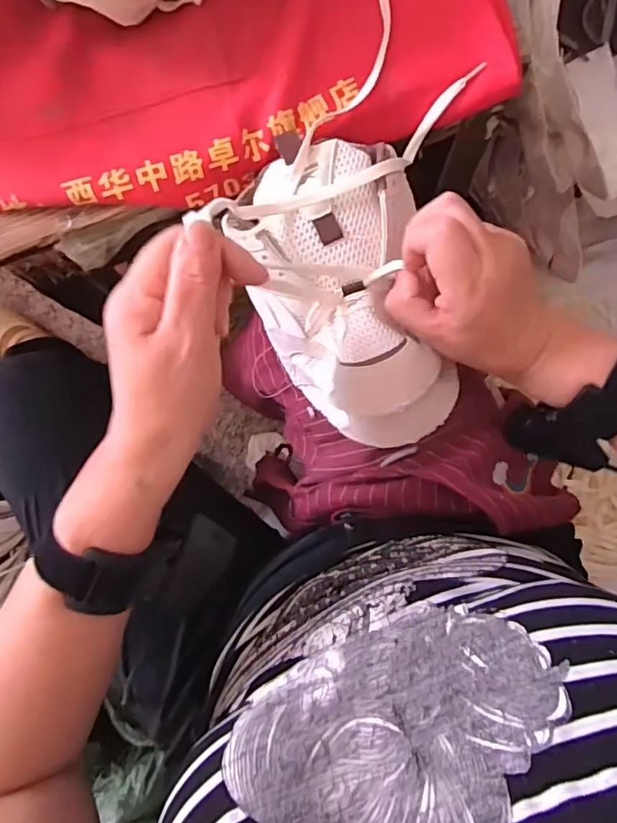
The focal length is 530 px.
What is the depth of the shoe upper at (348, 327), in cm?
38.7
